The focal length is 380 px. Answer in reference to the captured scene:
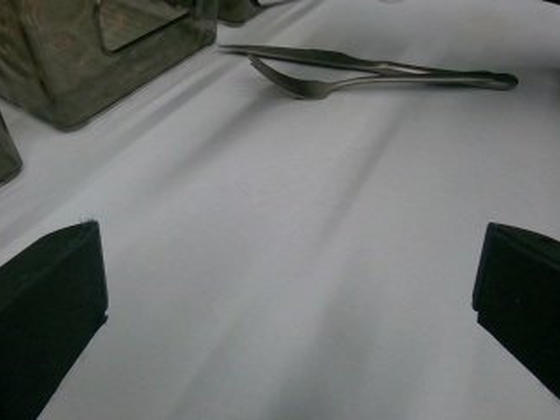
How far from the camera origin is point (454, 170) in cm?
22.8

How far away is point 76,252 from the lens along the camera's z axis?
7.0 cm

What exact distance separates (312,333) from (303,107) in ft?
0.502

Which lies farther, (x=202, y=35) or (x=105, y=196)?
(x=202, y=35)

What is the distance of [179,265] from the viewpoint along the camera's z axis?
0.527 feet

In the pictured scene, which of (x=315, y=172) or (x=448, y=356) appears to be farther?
(x=315, y=172)

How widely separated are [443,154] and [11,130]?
9.86 inches

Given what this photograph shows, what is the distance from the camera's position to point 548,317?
6.9 cm

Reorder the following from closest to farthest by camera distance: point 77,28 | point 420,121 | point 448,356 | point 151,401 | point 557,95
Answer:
1. point 151,401
2. point 448,356
3. point 77,28
4. point 420,121
5. point 557,95

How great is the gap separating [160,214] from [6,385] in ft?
0.412

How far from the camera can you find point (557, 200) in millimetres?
222

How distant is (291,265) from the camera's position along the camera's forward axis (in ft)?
0.554

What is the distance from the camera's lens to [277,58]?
0.937ft

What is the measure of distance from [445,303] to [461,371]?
2.9cm

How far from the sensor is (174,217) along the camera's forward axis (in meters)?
0.176

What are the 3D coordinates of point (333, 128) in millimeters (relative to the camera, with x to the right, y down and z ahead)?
(33, -51, 239)

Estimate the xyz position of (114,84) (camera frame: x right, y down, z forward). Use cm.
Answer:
(-9.6, -7.2, 21.3)
